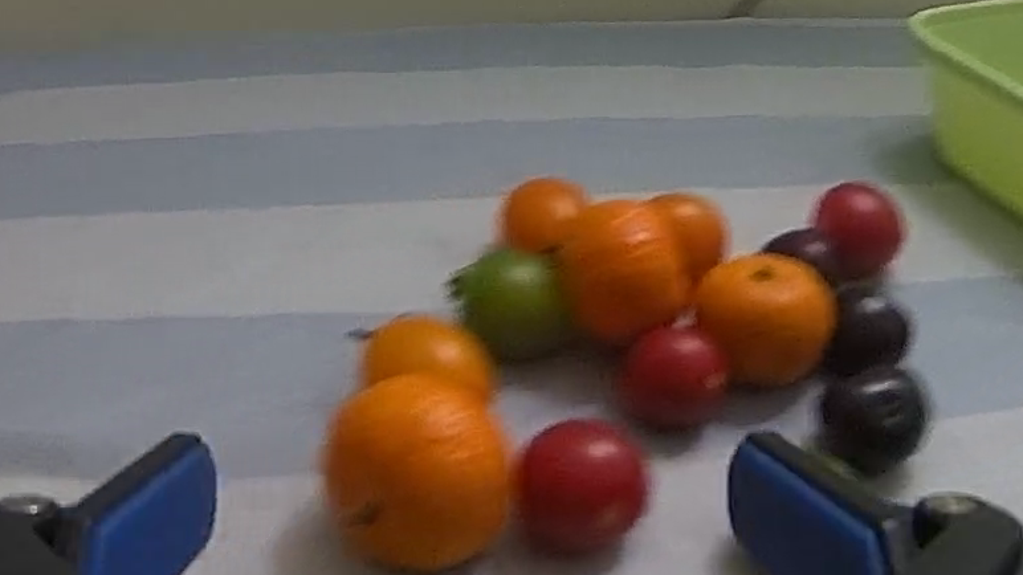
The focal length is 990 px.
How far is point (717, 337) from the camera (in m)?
0.244
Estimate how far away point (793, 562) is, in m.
0.118
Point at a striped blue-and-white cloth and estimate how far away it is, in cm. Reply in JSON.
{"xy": [23, 269], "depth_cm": 29.3}
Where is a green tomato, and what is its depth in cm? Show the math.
Location: (509, 300)
Endpoints: (489, 251), (536, 358)
Span in the image = sqrt((536 - 489)^2 + (358 - 251)^2) = 117 px
Physical span ≈ 3.0 cm
Depth = focal length * physical span / span in the image = 990 * 3.0 / 117 = 25.4 cm
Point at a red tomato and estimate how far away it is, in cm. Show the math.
Location: (582, 490)
Endpoints: (582, 419), (582, 553)
Span in the image = 553 - 419 = 134 px
Physical span ≈ 2.9 cm
Depth = focal length * physical span / span in the image = 990 * 2.9 / 134 = 21.4 cm
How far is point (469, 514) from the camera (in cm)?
19.1
